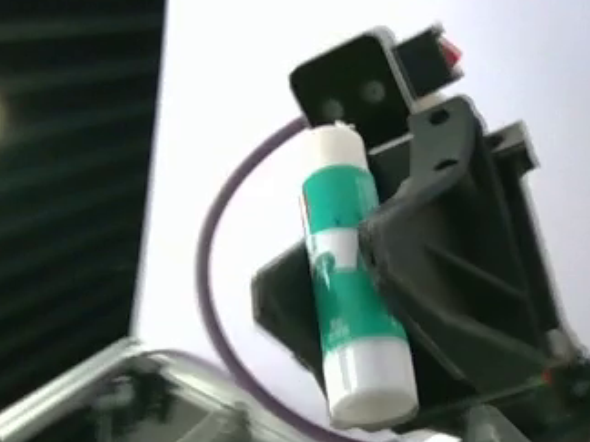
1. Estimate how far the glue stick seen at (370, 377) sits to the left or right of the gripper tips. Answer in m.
Right 0.001 m
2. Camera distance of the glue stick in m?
0.147 m
